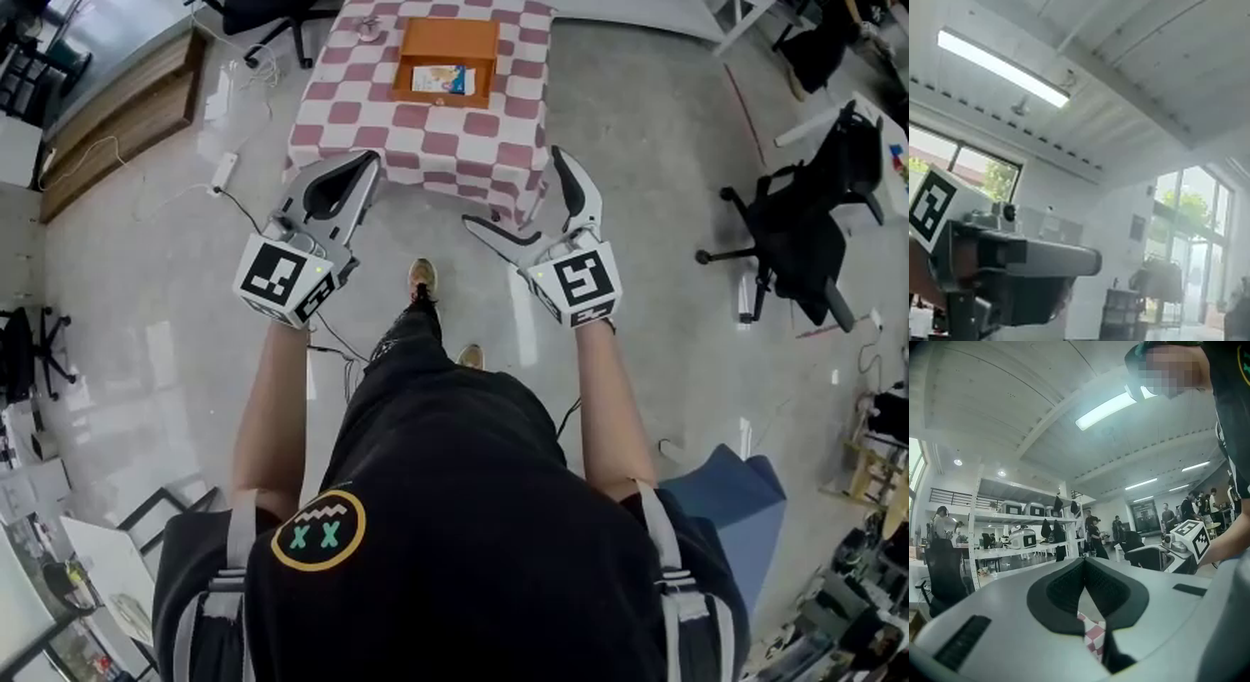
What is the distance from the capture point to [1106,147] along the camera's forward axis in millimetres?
3552

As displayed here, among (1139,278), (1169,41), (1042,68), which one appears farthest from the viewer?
(1139,278)

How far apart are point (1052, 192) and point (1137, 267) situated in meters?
1.884

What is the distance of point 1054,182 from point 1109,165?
0.872 m

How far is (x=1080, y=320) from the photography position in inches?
120.12

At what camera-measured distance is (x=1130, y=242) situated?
4.160m

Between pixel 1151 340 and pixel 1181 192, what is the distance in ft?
10.215

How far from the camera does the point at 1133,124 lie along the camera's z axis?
2.896 meters

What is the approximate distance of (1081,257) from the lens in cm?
22.0

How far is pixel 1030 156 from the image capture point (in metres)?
3.969

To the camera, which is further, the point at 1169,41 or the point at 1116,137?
the point at 1116,137

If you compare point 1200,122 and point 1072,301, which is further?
point 1072,301

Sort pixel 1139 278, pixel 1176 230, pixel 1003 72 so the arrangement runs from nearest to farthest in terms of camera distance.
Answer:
pixel 1003 72
pixel 1139 278
pixel 1176 230

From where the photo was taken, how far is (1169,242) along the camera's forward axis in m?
4.561

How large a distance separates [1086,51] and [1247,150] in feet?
5.615

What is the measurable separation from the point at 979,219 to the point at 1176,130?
8.367ft

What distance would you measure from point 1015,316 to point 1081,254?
114 millimetres

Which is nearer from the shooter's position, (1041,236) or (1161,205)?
(1041,236)

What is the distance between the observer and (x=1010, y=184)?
12.918ft

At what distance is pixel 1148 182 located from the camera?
472.5 cm

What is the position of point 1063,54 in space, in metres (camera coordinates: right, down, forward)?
(-0.168, -0.918, 2.129)

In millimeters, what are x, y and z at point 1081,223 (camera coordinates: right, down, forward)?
(14, 726, 3597)

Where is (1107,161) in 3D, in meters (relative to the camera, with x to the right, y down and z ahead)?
(0.420, -0.140, 3.947)
